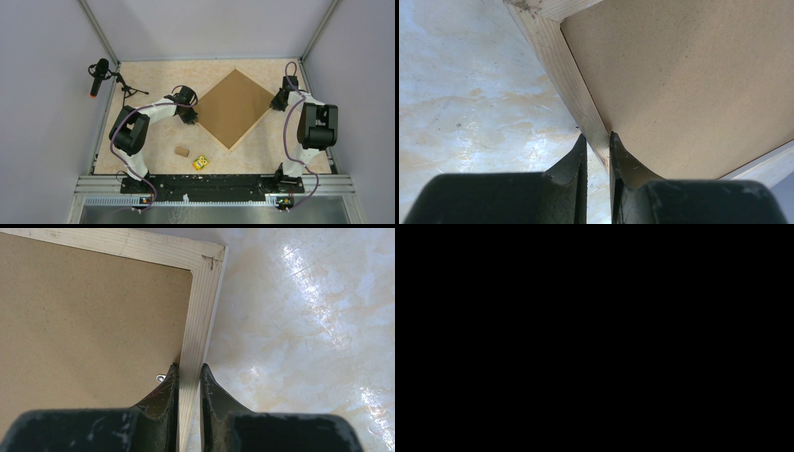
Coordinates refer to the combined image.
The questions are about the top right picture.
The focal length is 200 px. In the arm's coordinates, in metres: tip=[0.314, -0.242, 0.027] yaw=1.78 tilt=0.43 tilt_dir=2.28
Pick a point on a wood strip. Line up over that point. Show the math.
Wood strip: pixel (567, 70)
Where the gripper would land: (596, 132)
Offset right in the image ≈ -0.017 m
Offset up in the image ≈ 0.054 m
Image right, in the arm's axes = (cos(yaw), sin(yaw)) = (cos(1.78), sin(1.78)) = (-0.208, 0.978)
Image up, in the arm's axes = (-sin(yaw), cos(yaw)) = (-0.978, -0.208)
Move = offset right × image right + offset up × image up = -0.017 × (-0.208, 0.978) + 0.054 × (-0.978, -0.208) = (-0.049, -0.028) m
Target = tip + move = (0.314, -0.242) + (-0.049, -0.028) = (0.265, -0.270) m
Length of the move = √((-0.049)² + (-0.028)²) = 0.056 m
Lined up to begin with (within 0.02 m)? 0.056 ≥ 0.02, so no
